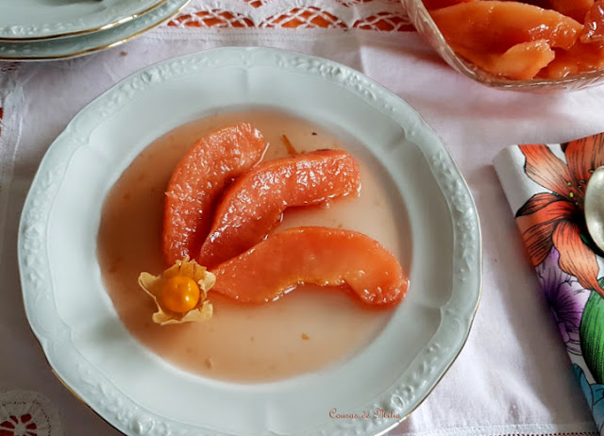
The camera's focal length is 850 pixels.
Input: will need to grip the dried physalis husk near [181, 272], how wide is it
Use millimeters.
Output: 29 mm
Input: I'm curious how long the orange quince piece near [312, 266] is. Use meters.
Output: 0.085 m
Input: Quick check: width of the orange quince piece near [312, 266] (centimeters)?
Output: 2.6 cm
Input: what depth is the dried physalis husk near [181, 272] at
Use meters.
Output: 0.372 m
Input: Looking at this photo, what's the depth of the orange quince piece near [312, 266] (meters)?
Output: 0.390 m
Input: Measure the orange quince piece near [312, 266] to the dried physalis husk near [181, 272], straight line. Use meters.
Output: 0.060 m
